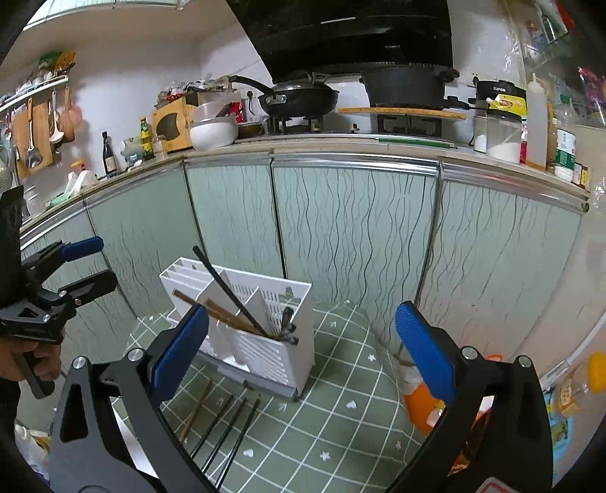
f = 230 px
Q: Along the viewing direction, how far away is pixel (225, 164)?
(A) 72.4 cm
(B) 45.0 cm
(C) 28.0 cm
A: A
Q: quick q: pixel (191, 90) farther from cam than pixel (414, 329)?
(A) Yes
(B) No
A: A
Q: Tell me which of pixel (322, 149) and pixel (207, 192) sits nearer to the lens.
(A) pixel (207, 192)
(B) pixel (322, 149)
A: B
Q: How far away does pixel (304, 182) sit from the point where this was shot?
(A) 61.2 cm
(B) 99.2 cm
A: A
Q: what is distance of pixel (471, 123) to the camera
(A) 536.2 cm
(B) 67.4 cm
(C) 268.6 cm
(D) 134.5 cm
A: B
